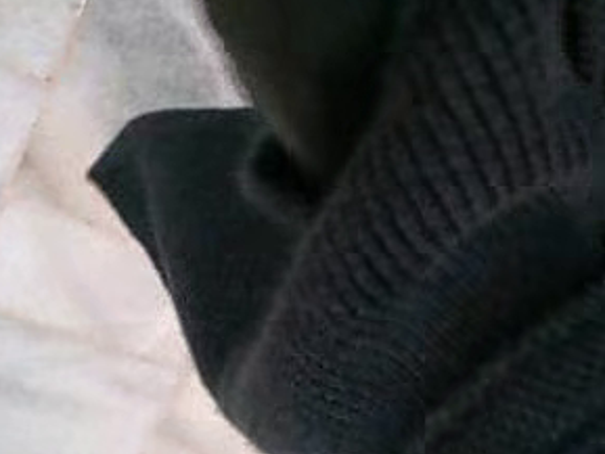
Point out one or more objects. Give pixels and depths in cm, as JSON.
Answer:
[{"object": "black garment", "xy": [486, 352], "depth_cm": 6.5}]

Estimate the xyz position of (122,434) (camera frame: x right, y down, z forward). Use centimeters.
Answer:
(-20.7, 24.1, 98.4)

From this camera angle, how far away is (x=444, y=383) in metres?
0.07

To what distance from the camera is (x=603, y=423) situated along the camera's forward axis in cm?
6.6

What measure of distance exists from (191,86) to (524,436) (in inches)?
30.02

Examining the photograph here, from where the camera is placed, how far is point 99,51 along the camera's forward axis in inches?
31.30

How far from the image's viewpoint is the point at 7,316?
0.92 m

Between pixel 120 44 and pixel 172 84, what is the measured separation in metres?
0.06

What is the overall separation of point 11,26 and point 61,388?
39.4 cm

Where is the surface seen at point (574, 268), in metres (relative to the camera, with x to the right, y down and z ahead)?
(0.021, 0.003, 0.063)

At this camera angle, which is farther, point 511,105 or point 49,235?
point 49,235

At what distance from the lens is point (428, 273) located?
0.06 metres

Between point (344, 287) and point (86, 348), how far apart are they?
91.2 centimetres

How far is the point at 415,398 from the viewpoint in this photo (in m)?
0.07

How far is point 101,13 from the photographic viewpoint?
0.78m

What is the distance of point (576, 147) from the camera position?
0.06 metres
